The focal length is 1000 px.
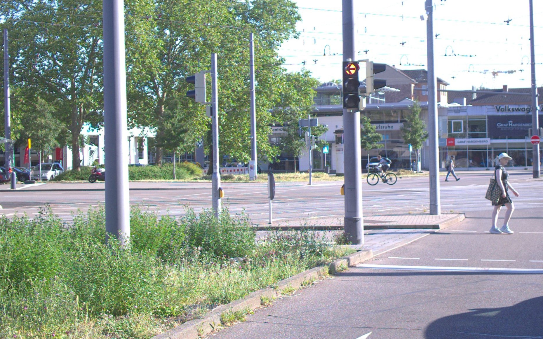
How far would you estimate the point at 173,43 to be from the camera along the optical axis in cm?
7496

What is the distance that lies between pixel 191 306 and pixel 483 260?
272 inches

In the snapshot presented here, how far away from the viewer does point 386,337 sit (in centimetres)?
839

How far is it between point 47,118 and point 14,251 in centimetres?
5953

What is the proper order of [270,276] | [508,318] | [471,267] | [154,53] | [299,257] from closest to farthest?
[508,318]
[270,276]
[299,257]
[471,267]
[154,53]

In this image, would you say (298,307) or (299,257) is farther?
(299,257)

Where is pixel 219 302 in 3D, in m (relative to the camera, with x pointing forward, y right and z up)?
(9.79, -0.50, -1.29)

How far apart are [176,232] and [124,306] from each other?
175 inches

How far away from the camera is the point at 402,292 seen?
11.2 m

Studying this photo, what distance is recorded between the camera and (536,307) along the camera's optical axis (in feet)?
33.5

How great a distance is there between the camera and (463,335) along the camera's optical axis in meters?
8.58

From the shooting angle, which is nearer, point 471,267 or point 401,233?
point 471,267

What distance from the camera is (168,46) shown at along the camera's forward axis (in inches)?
2920

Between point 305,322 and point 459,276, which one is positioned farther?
point 459,276

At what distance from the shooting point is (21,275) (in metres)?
10.1

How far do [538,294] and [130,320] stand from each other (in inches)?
195

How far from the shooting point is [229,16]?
7947cm

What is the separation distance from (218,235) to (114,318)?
5494 mm

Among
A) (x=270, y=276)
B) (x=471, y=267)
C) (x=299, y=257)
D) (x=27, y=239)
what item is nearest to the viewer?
(x=27, y=239)

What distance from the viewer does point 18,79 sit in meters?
69.4

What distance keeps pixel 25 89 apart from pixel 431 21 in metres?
51.1

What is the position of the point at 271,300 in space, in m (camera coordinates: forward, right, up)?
(10.01, 0.00, -1.30)

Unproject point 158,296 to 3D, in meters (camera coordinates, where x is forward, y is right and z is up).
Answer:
(9.02, -1.02, -1.13)
